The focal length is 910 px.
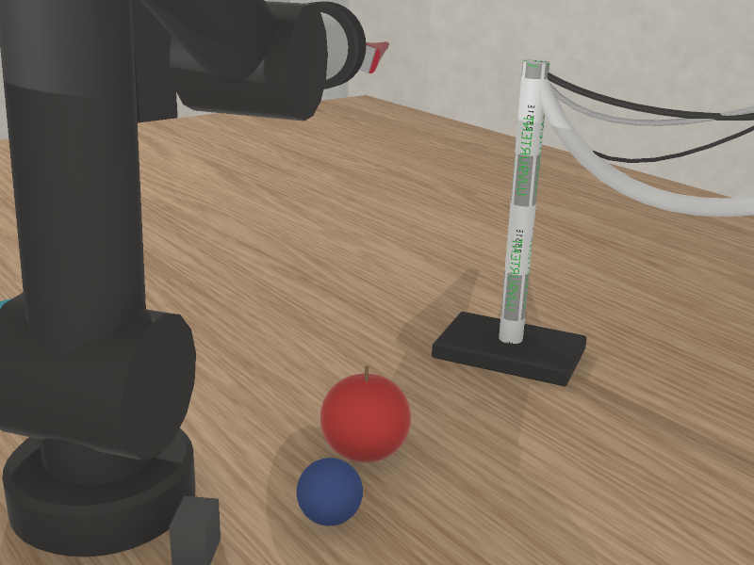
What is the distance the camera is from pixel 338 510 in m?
0.53

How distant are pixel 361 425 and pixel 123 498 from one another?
0.498 ft

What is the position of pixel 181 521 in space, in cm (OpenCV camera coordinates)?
(-10.8, 13.2, 50.1)

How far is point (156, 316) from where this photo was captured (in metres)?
0.50

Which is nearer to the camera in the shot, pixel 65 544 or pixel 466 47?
pixel 65 544

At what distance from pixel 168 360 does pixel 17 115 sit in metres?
0.16

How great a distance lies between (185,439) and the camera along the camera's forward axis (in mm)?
565

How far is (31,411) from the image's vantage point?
495 millimetres

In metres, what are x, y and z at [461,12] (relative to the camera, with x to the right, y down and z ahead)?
(0.288, -0.922, 3.105)

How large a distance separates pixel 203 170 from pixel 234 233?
0.864 feet

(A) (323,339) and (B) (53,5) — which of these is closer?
(B) (53,5)

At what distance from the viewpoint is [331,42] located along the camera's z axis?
75.9 cm

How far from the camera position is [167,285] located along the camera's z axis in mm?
877

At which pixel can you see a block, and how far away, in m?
(195, 531), 0.496 m

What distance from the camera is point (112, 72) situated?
45.2cm

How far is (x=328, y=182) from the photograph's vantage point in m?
1.22

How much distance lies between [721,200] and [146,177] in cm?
79.8

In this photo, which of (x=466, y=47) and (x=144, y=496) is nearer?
(x=144, y=496)
